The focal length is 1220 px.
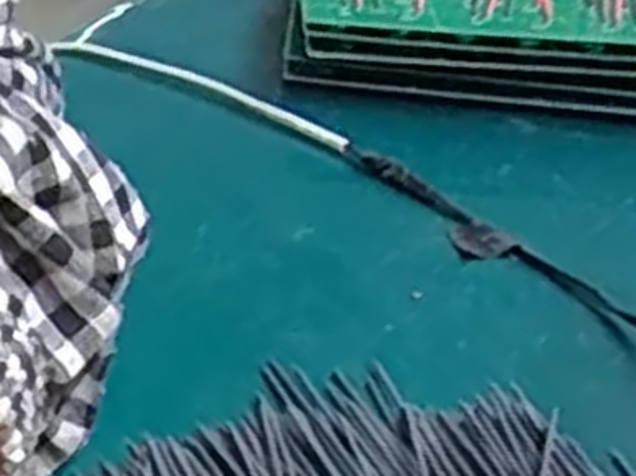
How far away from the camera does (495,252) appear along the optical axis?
0.37 metres

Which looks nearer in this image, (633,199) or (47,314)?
(47,314)

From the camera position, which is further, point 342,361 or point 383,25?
point 383,25

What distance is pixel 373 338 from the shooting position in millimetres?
324

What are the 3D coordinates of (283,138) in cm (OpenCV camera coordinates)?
(-1.2, -3.5, 43.2)

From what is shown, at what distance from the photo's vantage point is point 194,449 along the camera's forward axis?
270mm

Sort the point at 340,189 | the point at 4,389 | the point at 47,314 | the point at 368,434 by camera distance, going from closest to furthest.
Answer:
the point at 4,389
the point at 47,314
the point at 368,434
the point at 340,189

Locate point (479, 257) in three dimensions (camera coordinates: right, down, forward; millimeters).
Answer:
(47, 6, 366)

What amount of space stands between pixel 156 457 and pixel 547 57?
24.7cm

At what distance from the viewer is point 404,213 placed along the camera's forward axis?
39.1cm

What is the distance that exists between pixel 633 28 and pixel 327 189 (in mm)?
136

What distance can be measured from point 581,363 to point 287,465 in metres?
0.10

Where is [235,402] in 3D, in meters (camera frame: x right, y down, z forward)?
(-0.020, 0.040, 0.293)

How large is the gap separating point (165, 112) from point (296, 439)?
20.2cm

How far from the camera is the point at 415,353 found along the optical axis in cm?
31.7

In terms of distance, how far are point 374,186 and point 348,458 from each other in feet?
0.48

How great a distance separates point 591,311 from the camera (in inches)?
13.66

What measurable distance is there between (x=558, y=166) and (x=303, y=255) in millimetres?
122

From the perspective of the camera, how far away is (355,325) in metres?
0.33

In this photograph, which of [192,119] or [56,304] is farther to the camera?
[192,119]

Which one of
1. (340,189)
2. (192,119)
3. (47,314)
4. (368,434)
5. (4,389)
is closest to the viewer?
(4,389)

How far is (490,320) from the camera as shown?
1.099 feet

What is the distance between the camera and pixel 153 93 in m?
0.46
